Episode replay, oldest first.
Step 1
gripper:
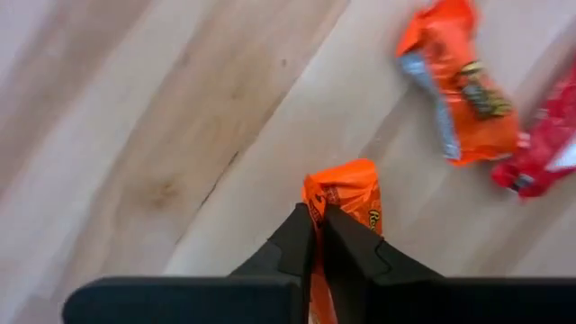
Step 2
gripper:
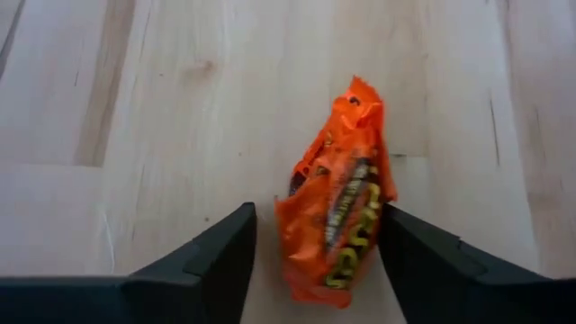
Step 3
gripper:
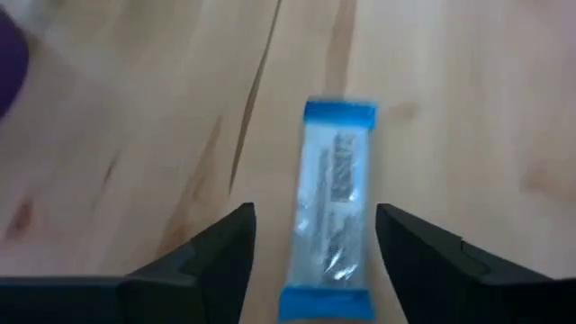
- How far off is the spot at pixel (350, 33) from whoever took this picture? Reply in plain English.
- Looks like 166 mm.
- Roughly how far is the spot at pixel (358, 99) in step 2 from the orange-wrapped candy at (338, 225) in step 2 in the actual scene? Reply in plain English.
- Close to 42 mm.
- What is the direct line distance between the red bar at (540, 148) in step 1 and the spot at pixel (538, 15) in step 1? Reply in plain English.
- Close to 62 mm.
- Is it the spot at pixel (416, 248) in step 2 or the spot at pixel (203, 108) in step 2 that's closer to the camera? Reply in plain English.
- Pretty sure it's the spot at pixel (416, 248) in step 2.
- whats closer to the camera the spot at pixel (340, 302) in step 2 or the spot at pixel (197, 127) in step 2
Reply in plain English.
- The closer one is the spot at pixel (340, 302) in step 2.
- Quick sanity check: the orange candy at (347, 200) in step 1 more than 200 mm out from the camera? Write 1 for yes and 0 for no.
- 0
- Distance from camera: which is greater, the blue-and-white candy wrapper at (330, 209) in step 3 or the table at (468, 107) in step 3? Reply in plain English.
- The table is further away.
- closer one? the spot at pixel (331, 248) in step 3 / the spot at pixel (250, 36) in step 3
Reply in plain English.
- The spot at pixel (331, 248) in step 3 is in front.
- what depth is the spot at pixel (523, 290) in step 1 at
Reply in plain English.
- The depth is 35 mm.
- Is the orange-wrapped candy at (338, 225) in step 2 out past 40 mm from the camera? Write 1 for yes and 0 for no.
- 1
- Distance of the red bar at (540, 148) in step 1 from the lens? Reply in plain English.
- I'd say 130 mm.
